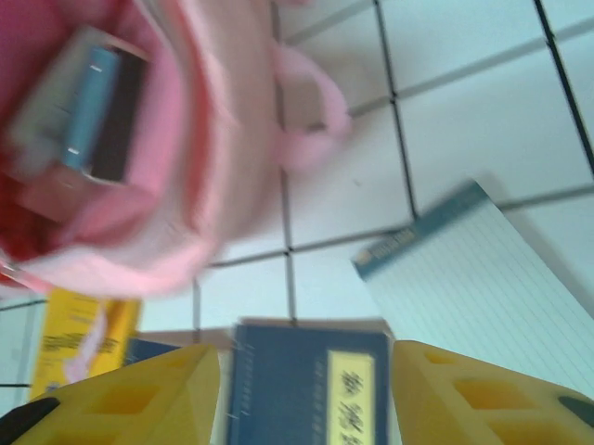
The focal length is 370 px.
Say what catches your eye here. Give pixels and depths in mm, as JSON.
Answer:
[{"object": "dark blue softcover book", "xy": [310, 398], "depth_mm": 245}]

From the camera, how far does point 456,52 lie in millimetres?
257

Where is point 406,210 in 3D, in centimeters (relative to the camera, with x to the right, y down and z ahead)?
(7.4, -1.1, 24.9)

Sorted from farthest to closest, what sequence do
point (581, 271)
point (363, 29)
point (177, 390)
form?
point (363, 29)
point (581, 271)
point (177, 390)

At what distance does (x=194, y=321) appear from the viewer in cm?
32.5

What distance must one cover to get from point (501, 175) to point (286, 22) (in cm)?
25.1

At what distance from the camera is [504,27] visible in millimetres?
244

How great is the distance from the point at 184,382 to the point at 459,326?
0.621ft

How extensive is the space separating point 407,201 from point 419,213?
0.012 metres

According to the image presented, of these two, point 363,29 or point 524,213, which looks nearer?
point 524,213

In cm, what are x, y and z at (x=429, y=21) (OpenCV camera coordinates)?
(10.0, -15.4, 27.4)

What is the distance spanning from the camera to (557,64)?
22.2cm

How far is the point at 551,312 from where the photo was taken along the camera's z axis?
19.5 cm

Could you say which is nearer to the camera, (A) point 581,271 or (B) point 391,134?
(A) point 581,271

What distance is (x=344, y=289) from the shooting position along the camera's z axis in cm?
25.9

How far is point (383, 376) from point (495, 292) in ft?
0.270

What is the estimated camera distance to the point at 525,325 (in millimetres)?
199

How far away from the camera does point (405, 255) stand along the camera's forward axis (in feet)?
0.794
